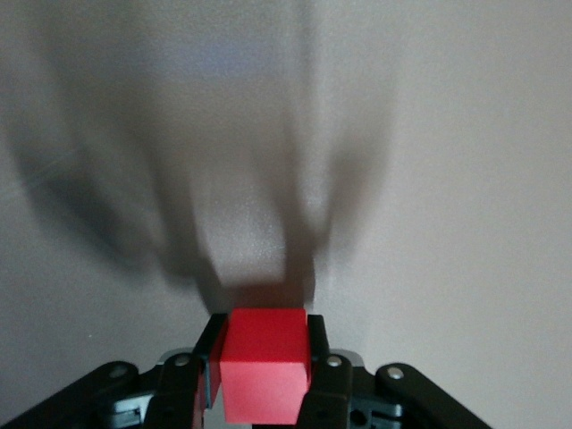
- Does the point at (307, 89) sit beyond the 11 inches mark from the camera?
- no
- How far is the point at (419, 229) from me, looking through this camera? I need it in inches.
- about 6 inches
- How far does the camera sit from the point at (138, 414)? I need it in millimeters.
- about 106 millimeters
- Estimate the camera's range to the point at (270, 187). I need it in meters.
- about 0.14 meters
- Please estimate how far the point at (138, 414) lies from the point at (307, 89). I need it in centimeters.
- about 12 centimeters
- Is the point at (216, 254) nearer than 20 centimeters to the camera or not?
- yes
